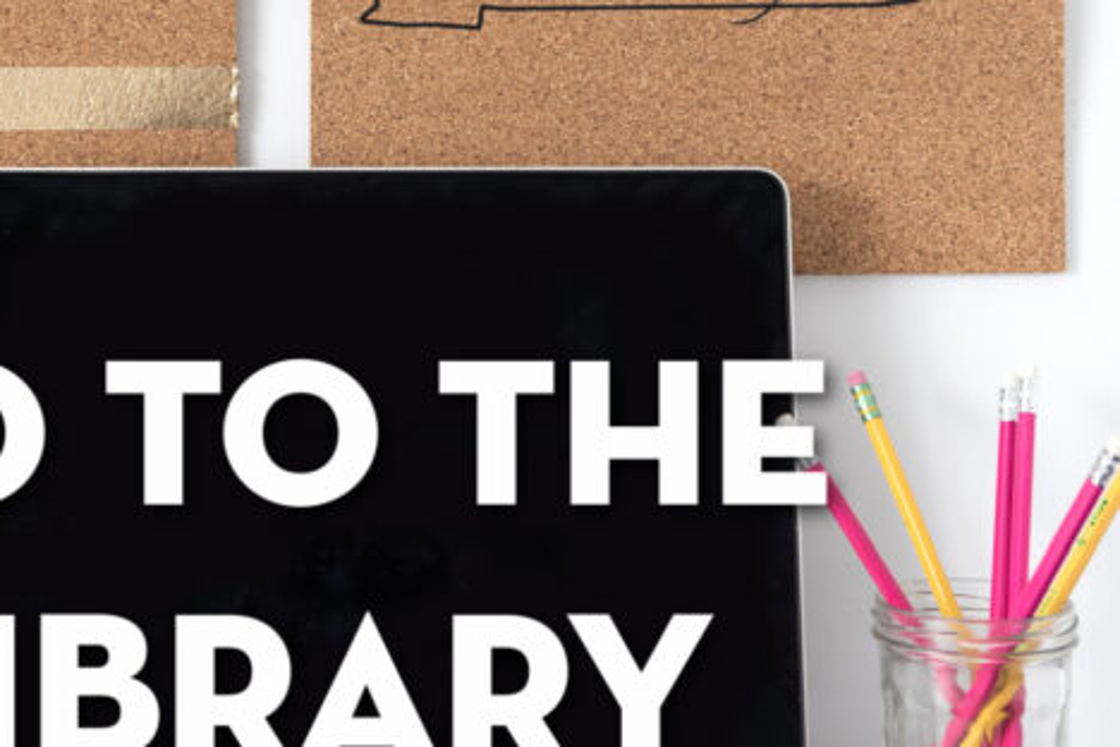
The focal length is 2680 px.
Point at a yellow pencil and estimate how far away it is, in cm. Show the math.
Location: (903, 496)
Edge pixels: (855, 372), (953, 618)
Span in the image = √((953 − 855)² + (618 − 372)²) = 265 px
True span ≈ 10.2 cm
Distance = focal length × true span ÷ span in the image = 2680 × 10.2 ÷ 265 = 103.2 cm
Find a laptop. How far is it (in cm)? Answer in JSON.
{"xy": [352, 650], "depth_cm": 102.4}
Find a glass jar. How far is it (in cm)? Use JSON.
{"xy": [975, 736], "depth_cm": 99.9}
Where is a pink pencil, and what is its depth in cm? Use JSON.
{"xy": [1018, 590], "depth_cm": 101.9}
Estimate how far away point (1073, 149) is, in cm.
108.2
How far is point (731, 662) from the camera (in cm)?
102.7
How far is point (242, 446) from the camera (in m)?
1.032
